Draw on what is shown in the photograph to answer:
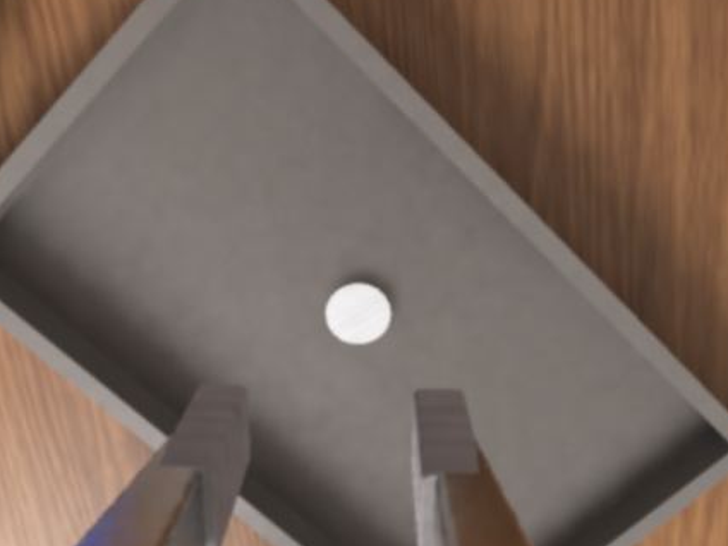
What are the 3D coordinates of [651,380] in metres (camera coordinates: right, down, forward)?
(0.106, 0.039, 0.253)

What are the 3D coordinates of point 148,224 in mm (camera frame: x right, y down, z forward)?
(-74, -17, 236)

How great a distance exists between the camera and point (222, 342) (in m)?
0.25

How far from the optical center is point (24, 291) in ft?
0.80

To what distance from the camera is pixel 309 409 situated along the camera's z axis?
10.23 inches

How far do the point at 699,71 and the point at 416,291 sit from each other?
119mm

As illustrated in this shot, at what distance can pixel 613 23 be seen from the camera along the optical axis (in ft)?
0.70

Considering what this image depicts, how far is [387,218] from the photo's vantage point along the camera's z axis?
234 millimetres

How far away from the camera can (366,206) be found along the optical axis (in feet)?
0.76

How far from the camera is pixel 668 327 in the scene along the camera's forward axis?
0.25 m

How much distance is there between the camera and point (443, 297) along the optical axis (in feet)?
0.80

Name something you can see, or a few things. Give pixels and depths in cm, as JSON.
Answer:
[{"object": "coin", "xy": [357, 313], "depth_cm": 24.4}, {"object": "tray", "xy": [244, 253], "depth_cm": 23.9}]

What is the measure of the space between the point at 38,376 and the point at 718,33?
267 mm
